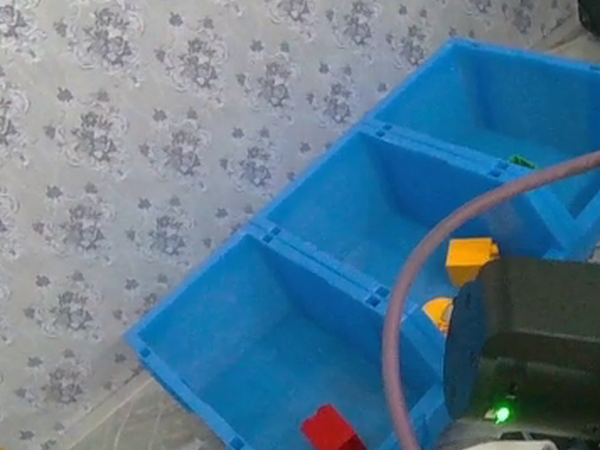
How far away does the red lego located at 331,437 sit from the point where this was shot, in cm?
52 cm

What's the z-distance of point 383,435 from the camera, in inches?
21 in

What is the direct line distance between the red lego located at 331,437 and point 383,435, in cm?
5 cm

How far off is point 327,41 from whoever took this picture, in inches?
27 in

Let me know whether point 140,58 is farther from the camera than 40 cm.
Yes

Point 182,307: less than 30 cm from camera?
No

